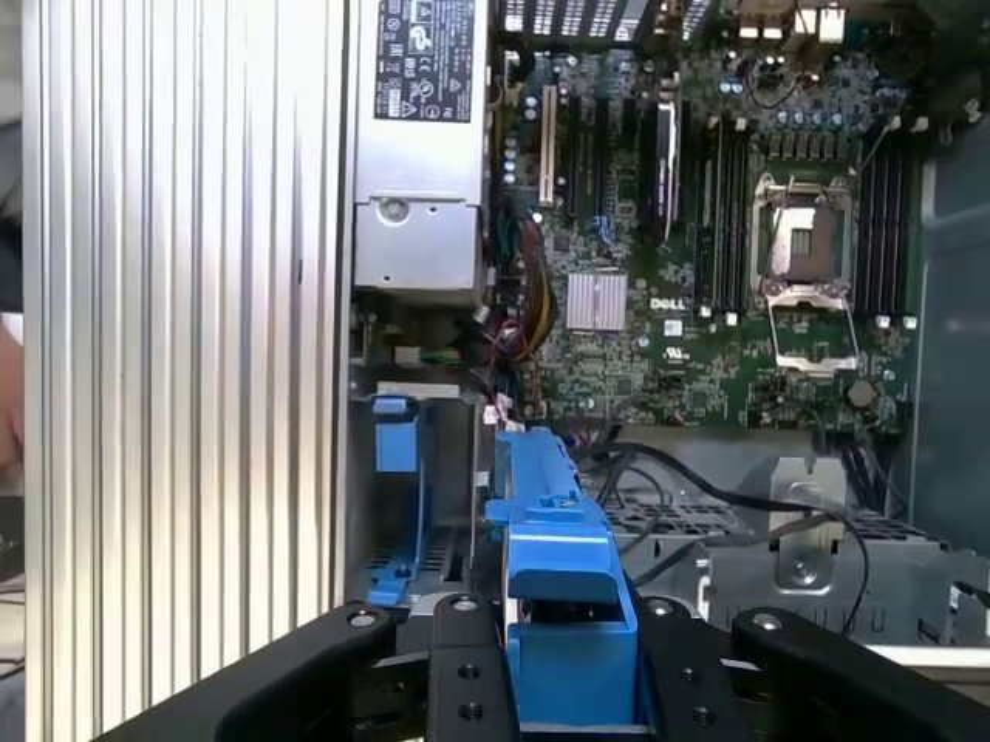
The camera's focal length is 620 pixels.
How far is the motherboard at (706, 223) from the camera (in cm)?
47.7
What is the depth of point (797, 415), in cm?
48.0
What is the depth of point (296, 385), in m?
0.506
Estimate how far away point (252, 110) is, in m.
0.489
